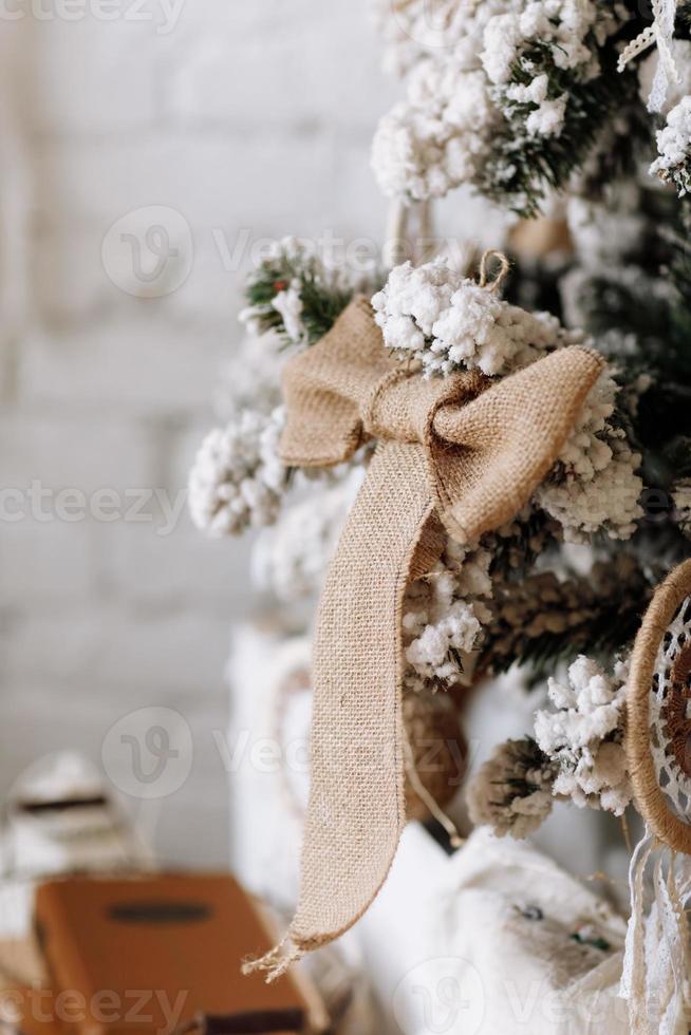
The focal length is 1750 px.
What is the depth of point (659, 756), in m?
0.86
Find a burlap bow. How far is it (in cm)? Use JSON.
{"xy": [380, 558], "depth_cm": 87.5}
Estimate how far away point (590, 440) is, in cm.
85.7
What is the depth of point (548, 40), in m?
0.92
